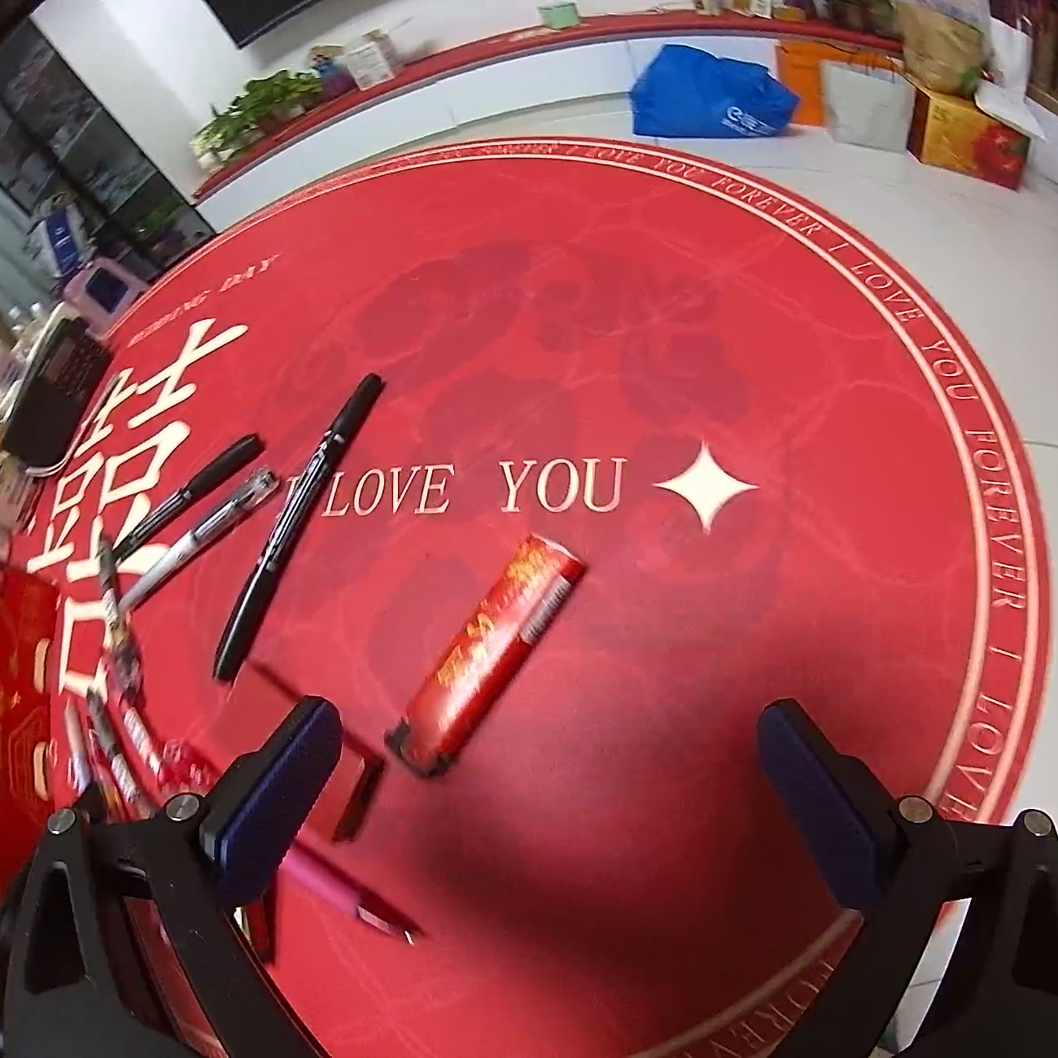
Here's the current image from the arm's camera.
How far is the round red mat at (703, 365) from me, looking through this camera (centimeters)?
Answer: 16.1 cm
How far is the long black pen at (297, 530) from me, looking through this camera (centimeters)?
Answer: 18.5 cm
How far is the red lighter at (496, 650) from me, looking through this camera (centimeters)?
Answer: 13.7 cm
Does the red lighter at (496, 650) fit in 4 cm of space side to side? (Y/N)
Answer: Y
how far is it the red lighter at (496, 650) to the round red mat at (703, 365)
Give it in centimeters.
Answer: 11.8 cm
